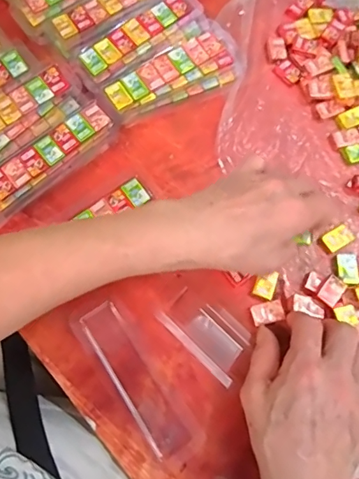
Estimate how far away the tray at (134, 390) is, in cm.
37.1
